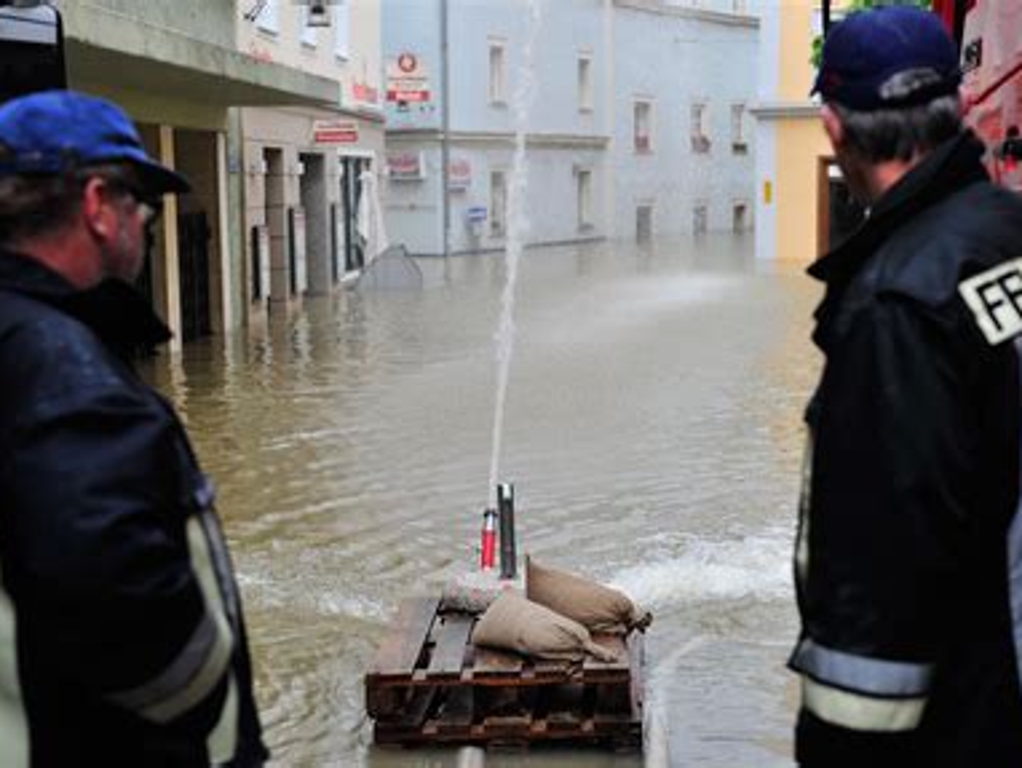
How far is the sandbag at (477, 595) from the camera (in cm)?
654.7
